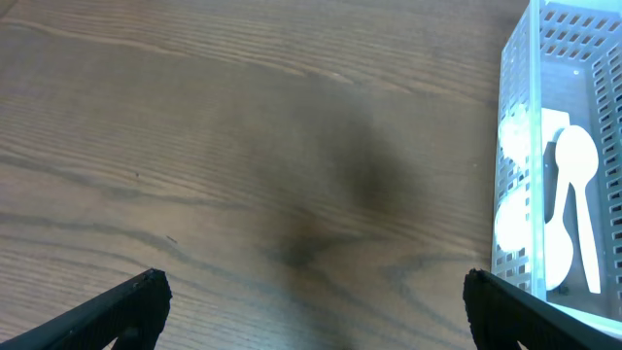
Tell me the distance from the viewpoint to the white basket at pixel (514, 146). No need to be exact. Answer: 29 centimetres
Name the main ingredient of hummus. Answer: Chickpeas
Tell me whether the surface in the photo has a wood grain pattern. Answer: Yes, it does.
In this image, which is closer: point (61, 300) or point (137, 97)? Answer: point (61, 300)
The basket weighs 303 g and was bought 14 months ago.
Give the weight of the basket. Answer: 303 g
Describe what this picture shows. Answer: A mostly bare, dark wood-grain surface with a pale plastic basket of white utensils at the right, and two black gripper fingers at the bottom corners.
point (18, 135) further than 20 centimetres from cam
Answer yes or no. Answer: yes
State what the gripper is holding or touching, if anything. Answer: The gripper isn't holding or touching anything.
